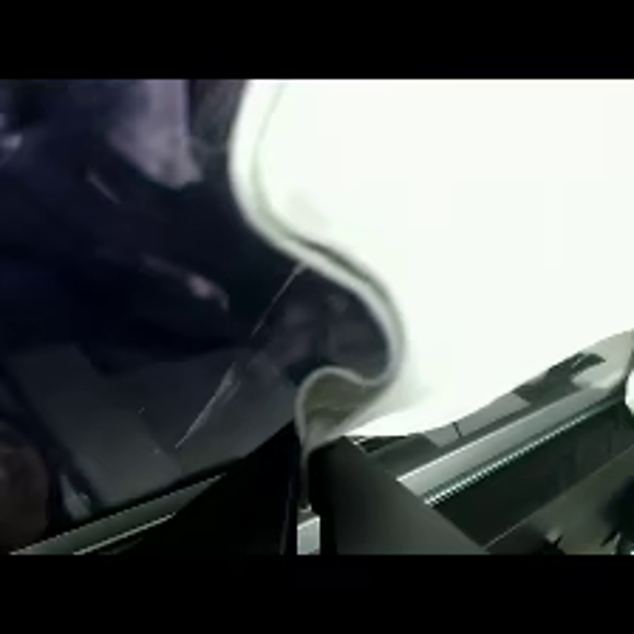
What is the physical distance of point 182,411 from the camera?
9.12 inches

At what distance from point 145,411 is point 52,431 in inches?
1.24

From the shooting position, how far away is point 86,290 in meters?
0.178

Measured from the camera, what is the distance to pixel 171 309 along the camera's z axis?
20.2cm

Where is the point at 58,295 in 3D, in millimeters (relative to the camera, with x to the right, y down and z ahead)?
(-61, -8, 174)

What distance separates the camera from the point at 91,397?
20.1 cm

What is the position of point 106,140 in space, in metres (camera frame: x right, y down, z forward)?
(-0.044, -0.044, 0.158)

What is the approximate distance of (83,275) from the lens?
17.6 centimetres

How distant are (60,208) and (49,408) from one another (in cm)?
6.2

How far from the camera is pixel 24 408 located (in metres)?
0.187

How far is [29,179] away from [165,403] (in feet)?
0.309

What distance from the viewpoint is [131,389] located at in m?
0.210

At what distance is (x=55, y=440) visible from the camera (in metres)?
0.201

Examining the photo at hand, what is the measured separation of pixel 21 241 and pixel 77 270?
0.018 meters

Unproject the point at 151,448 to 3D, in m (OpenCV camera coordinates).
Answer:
(-0.050, 0.041, 0.232)

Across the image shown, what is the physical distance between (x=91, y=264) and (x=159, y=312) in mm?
30

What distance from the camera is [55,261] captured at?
0.168m
